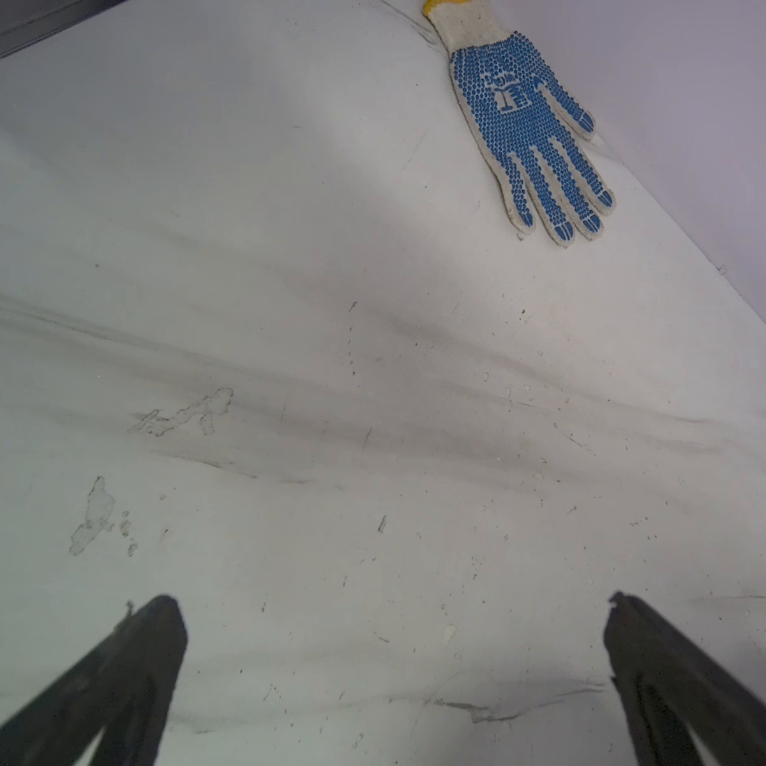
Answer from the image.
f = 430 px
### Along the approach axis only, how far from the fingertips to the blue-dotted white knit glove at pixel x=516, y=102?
about 14.2 inches

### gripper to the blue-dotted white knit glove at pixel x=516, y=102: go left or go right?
right

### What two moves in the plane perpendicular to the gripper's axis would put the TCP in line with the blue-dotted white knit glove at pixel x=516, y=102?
right: 3.8 inches, up: 4.6 inches

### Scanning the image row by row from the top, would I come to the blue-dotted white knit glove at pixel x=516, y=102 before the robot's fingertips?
yes

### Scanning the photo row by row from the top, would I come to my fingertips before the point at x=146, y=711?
yes

